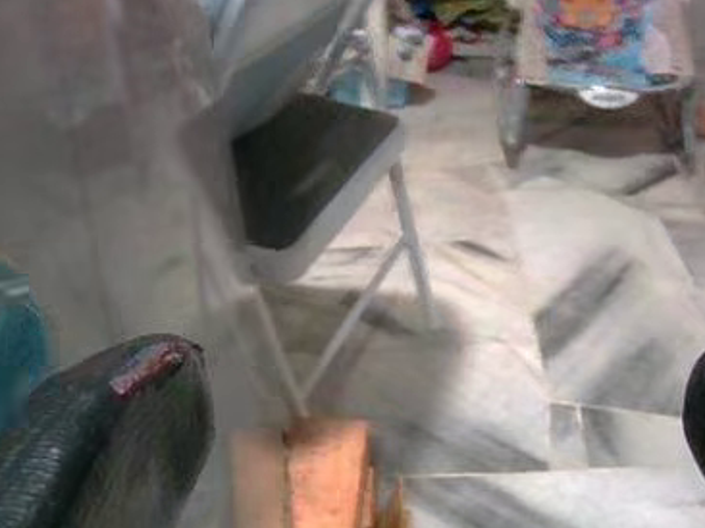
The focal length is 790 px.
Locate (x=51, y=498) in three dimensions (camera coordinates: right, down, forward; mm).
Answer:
(-24, 19, 64)

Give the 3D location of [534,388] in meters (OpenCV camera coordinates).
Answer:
(0.278, 0.190, 1.176)

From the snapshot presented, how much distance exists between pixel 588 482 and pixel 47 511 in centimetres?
105.6

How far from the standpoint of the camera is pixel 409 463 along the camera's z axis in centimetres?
106.9

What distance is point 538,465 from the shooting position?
105.3cm

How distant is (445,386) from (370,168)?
1.260ft

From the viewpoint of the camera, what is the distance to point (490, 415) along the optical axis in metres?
1.135

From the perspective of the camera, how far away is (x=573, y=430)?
1101mm

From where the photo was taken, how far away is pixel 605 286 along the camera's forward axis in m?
1.384

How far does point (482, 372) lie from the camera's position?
3.973 feet

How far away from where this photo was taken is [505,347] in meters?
1.256

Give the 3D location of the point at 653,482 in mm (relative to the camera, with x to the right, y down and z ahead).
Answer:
(407, 294, 1018)

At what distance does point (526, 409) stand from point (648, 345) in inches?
10.17

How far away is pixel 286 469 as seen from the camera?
31.45 inches

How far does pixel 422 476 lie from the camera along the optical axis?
1.048 meters
